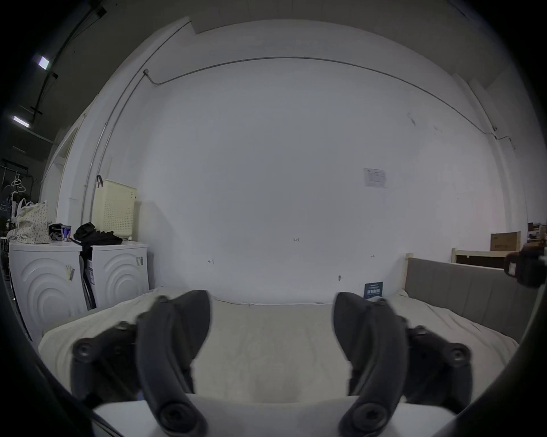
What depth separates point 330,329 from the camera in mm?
664

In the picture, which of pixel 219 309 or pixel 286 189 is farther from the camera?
pixel 286 189

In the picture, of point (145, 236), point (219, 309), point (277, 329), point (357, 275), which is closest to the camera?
point (277, 329)

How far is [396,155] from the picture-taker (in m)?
1.158

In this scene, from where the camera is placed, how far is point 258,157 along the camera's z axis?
1.232m

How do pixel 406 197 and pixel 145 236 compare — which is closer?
pixel 406 197

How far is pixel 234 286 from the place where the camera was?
1140 mm

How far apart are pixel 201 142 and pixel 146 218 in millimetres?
898

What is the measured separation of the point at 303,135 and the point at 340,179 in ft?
1.562

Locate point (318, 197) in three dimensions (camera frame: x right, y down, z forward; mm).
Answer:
(335, -167, 1170)

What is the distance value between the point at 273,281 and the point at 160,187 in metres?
1.325

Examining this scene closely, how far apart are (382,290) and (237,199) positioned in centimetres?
139.0

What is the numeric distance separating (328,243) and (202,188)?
1.078 metres

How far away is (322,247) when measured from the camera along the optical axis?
113.1 cm

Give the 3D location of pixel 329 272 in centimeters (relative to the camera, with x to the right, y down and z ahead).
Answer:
(40.8, 39.0, 110.7)

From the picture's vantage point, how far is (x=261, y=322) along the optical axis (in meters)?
0.761

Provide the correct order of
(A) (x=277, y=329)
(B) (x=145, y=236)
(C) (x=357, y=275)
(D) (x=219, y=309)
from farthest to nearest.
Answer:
(B) (x=145, y=236) → (C) (x=357, y=275) → (D) (x=219, y=309) → (A) (x=277, y=329)

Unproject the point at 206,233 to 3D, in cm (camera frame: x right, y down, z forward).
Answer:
(-52.5, 11.2, 120.0)

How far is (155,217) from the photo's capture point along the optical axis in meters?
1.256

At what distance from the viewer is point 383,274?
1069 millimetres

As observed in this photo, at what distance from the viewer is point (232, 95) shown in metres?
1.328

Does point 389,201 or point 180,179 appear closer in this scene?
point 389,201

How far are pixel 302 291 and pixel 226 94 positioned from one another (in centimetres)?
199.8
